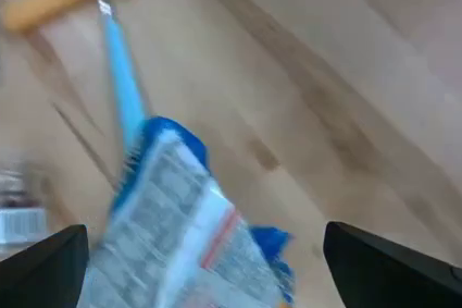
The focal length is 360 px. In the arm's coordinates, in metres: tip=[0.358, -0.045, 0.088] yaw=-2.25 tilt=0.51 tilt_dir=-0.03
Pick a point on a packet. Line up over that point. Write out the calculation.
Packet: at (184, 278)
Where the gripper would land: (233, 234)
Offset right in the image ≈ -0.021 m
Offset up in the image ≈ -0.019 m
Image right, in the arm's axes = (cos(yaw), sin(yaw)) = (cos(-2.25), sin(-2.25)) = (-0.628, -0.778)
Image up, in the arm's axes = (-sin(yaw), cos(yaw)) = (0.778, -0.628)
Move = offset right × image right + offset up × image up = -0.021 × (-0.628, -0.778) + (-0.019) × (0.778, -0.628) = (-0.002, 0.028) m
Goal = tip + move = (0.358, -0.045) + (-0.002, 0.028) = (0.356, -0.017) m
Distance to move = √((-0.002)² + 0.028²) = 0.028 m
Already lined up (within 0.02 m)? 0.028 ≥ 0.02, so no
